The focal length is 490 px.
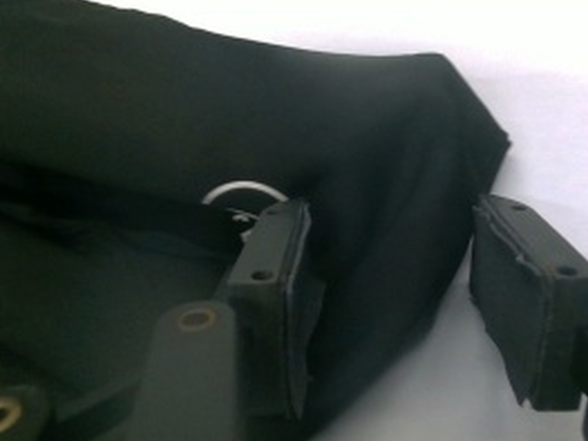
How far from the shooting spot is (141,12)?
0.170m

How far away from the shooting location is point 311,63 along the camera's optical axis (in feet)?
0.439

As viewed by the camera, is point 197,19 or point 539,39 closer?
point 539,39

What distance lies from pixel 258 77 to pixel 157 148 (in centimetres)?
3.4

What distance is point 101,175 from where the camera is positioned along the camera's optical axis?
12.7cm

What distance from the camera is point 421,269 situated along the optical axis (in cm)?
9.1

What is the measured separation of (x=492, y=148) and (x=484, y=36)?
0.058 metres

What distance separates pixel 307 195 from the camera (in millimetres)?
107

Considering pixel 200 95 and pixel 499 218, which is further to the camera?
pixel 200 95

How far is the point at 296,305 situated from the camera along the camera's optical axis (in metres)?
0.076

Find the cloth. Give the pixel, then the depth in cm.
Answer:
(99, 108), 14.3 cm

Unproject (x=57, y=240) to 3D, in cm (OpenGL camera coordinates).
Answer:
(-5.7, -0.5, -12.5)

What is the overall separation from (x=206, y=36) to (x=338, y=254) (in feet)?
0.303

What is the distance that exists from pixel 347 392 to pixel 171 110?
0.293ft

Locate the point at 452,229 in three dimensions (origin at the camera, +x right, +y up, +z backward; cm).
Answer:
(3.2, -0.2, -9.4)

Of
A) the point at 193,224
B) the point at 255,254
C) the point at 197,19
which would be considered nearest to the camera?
the point at 255,254

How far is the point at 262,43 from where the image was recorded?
0.145 m

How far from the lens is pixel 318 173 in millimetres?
109

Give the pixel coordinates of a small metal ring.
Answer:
(240, 193)
